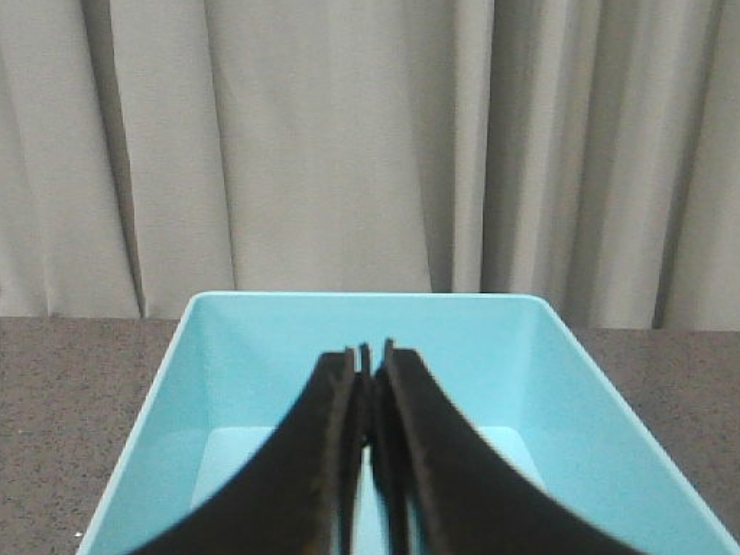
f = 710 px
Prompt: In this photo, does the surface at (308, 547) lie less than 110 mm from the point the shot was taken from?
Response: yes

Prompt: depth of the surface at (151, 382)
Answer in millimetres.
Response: 564 mm, roughly.

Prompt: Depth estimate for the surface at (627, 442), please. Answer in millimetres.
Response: 343 mm from the camera.

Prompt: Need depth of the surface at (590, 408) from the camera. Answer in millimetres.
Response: 391 mm or so.

